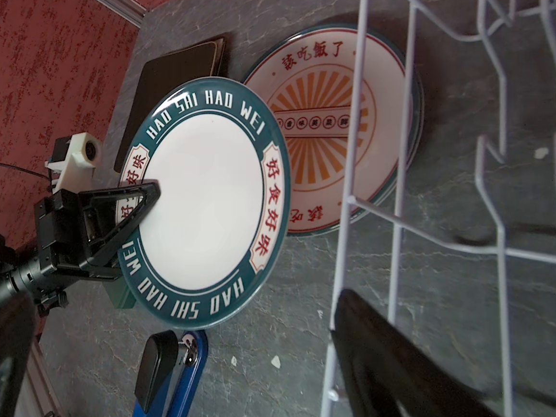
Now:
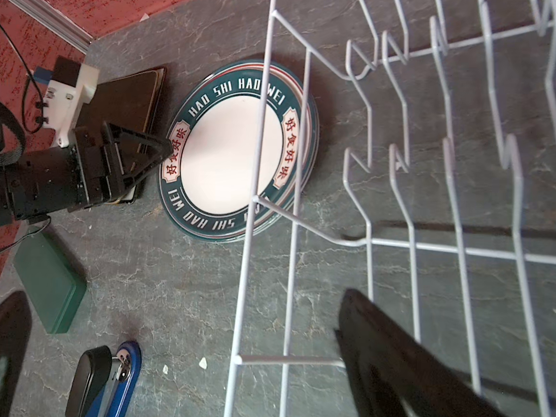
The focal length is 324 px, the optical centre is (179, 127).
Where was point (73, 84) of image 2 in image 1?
moved
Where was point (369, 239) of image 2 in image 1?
[501, 249]
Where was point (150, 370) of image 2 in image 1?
[218, 359]
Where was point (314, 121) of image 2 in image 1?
[418, 95]
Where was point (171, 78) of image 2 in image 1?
[231, 49]
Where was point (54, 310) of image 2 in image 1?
[120, 286]
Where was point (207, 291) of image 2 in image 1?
[279, 285]
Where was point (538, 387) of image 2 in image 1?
out of view
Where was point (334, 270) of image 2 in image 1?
[443, 279]
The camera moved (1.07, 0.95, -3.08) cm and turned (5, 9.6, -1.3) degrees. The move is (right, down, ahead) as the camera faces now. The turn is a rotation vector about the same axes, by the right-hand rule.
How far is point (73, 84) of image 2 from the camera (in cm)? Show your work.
Match in image 1: it moved, so can't triangulate
Estimated depth: about 32.8 cm
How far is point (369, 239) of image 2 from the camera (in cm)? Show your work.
Match in image 1: (501, 249)
Lens distortion: small, but non-square pixels can throw off triangulation
Estimated depth: about 25.2 cm
